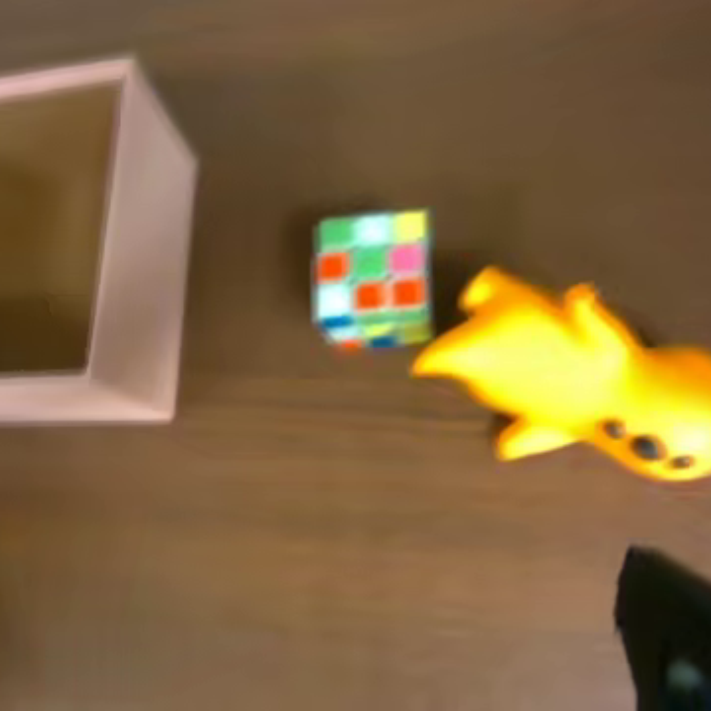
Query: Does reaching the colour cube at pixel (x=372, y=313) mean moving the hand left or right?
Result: right
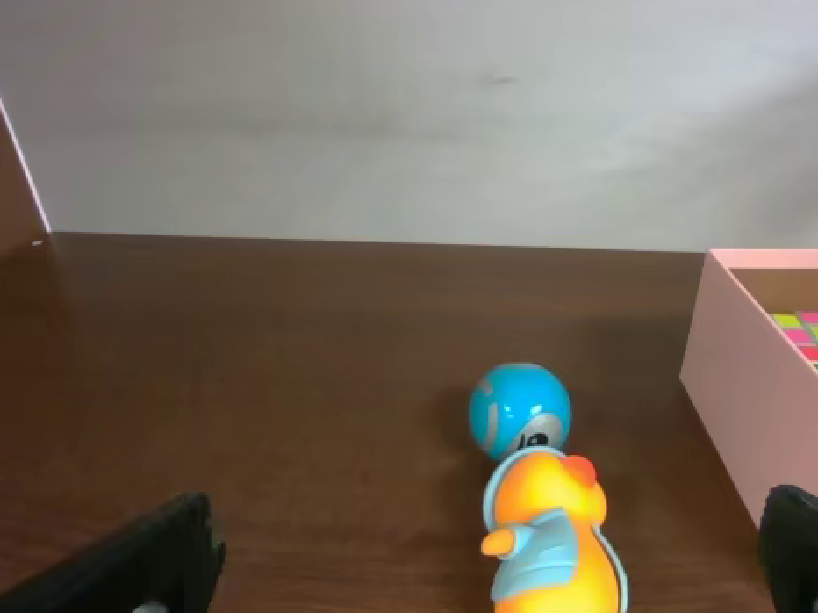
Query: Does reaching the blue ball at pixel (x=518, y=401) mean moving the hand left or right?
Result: right
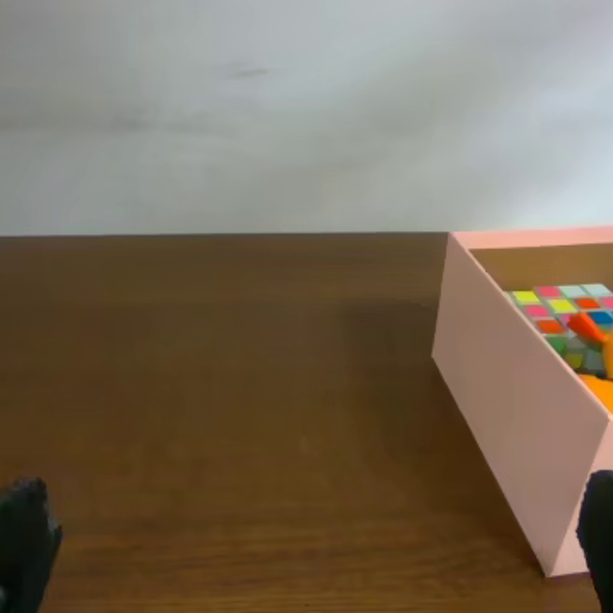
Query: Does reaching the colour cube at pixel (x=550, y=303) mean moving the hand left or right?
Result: right
